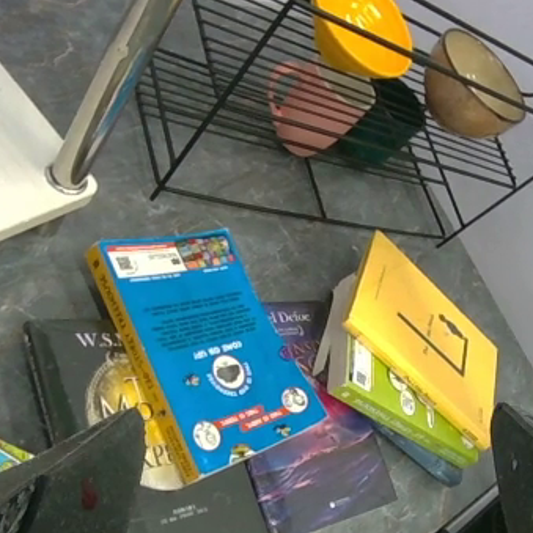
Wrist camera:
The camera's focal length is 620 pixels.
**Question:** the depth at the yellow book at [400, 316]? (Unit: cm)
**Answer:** Estimated at 62.6 centimetres.

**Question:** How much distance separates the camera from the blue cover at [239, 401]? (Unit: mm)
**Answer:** It's about 491 millimetres away.

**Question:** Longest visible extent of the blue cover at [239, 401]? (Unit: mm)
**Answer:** Somewhere around 195 millimetres.

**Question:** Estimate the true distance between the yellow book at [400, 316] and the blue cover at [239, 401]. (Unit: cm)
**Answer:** I get 21.1 centimetres.

